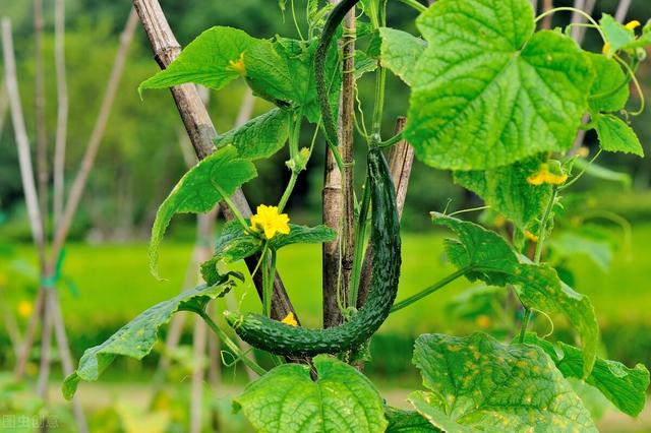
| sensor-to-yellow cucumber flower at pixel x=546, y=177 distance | 1.43 m |
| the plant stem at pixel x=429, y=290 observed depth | 1.51 m |
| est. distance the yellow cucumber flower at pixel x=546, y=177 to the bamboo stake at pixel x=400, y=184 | 0.28 m |
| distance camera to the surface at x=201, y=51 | 1.56 m |
